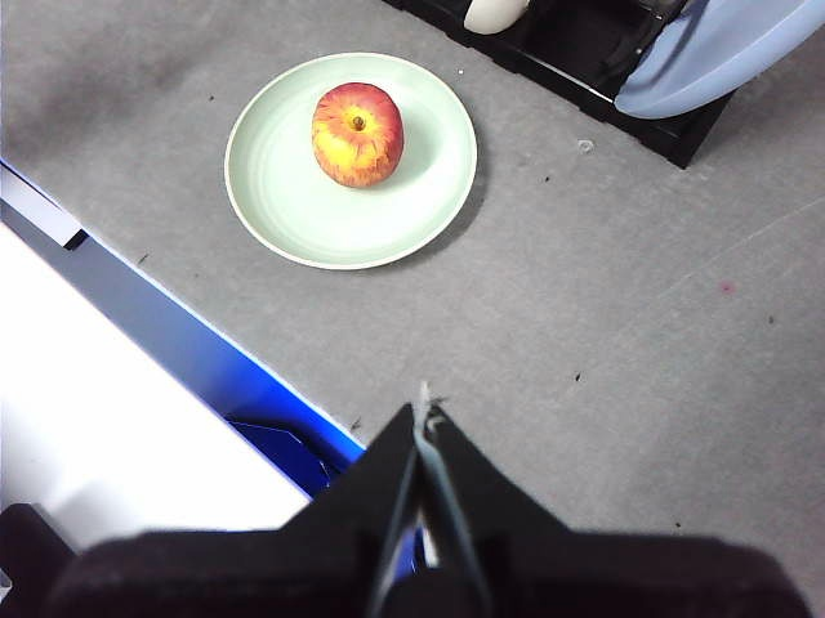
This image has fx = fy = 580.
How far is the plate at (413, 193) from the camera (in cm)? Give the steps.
True size ~ 19.8 cm
Opposite edges: (224, 161), (476, 161)
Apparent size = 476 - 224 = 252 px
Distance = focal length * true size / apparent size = 580 * 19.8 / 252 = 45.6 cm
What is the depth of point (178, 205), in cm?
47.6
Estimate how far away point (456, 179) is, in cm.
45.8
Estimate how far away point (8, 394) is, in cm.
40.1
